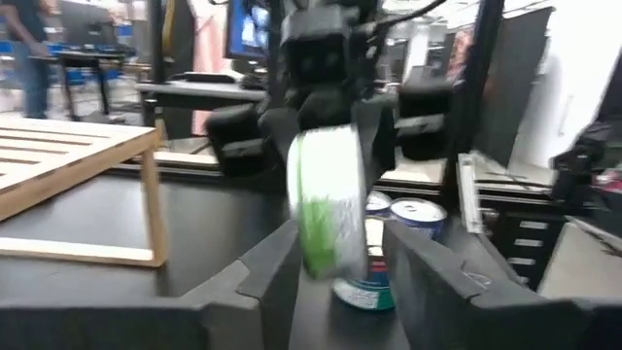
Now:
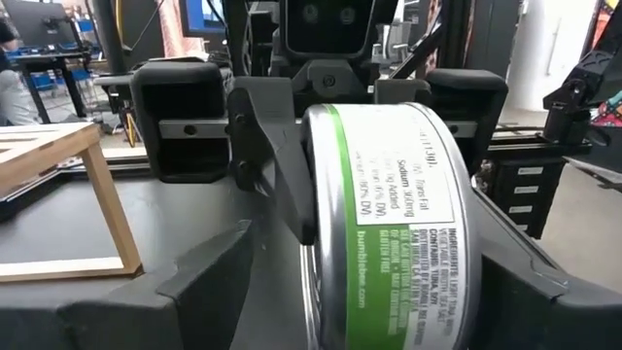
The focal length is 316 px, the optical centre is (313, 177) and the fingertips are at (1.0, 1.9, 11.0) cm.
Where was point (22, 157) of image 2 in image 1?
[103, 153]
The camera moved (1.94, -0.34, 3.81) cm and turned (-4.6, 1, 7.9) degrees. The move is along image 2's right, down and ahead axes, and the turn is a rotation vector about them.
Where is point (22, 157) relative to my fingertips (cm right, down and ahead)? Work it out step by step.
Match in image 1: (103, 153)
Lens distortion: small
Corrected for the turn = (103, 153) rotated by (4.6, -1, -7.9) degrees = (91, 157)
Parallax in x = 91 − 22 = 69 px
Pixels from centre = 91 − 313 = -222 px
Depth = (focal length × move right − pixels from centre × move ahead) ÷ parallax = (316 × 1.94 − (-222) × 3.81) ÷ 69 = (613.04 − (-845.82)) ÷ 69 = 1458.86 ÷ 69 = 21.1 cm
Right of the camera ≈ -19.7 cm
Down from the camera ≈ -1.4 cm
Offset = (right, down, depth) − fingertips = (-19.7, -1.4, 21.1) − (1.0, 1.9, 11.0) = (-20.7, -3.3, 10.1) cm
If I closed now, would that point be between the fingertips? no
